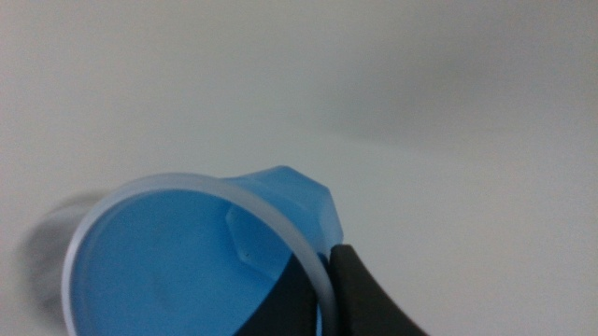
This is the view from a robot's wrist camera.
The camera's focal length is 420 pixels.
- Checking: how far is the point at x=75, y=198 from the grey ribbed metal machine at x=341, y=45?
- I can't see the grey ribbed metal machine here.
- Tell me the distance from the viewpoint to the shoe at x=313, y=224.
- I don't see the shoe anywhere in the frame.
- Please tell me the depth of the point at x=208, y=165 as seen from the camera.
- 24.7cm
